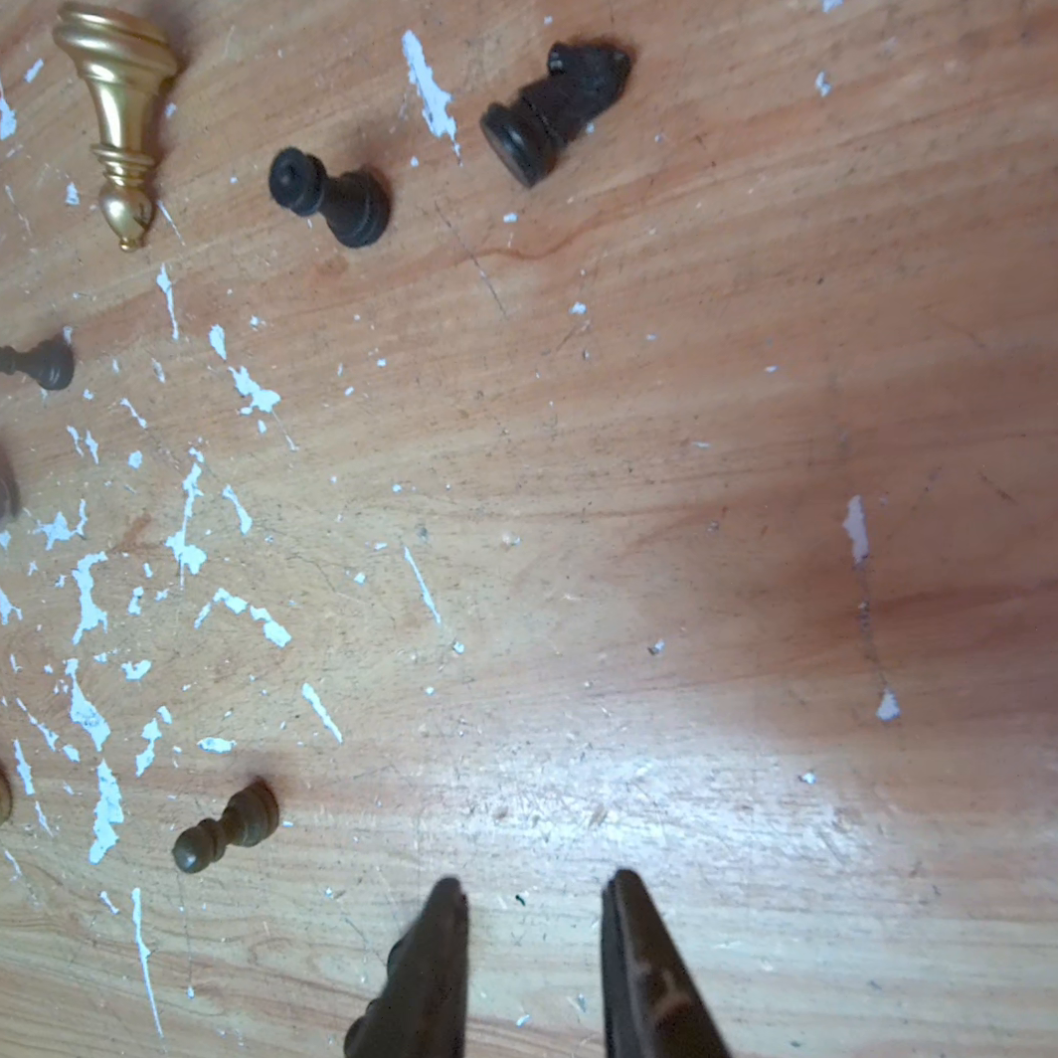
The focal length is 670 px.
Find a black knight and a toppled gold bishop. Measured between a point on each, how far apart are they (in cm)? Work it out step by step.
Black knight: at (555, 104), depth ~ 14.3 cm
Toppled gold bishop: at (117, 104), depth ~ 18.8 cm
Offset in the image plane ~ 12.5 cm
Depth offset = 18.8 - 14.3 = 4.5 cm
Straight-line distance = sqrt(offset in the image plane**2 + depth offset**2) = sqrt(12.5**2 + 4.5**2) = 13.3 cm
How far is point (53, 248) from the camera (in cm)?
22.9
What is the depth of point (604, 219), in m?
0.151
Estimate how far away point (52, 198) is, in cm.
22.8
